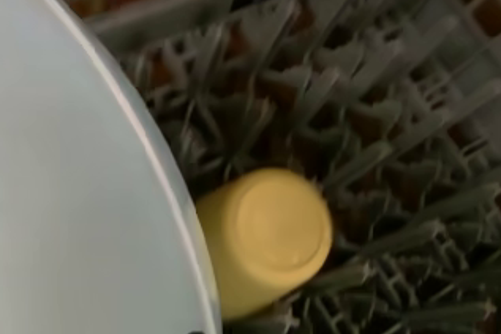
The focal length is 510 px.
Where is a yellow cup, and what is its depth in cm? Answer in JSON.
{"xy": [259, 241], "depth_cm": 23.8}
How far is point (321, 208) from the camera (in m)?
0.254
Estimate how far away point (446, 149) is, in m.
0.405
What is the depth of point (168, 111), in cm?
36.8
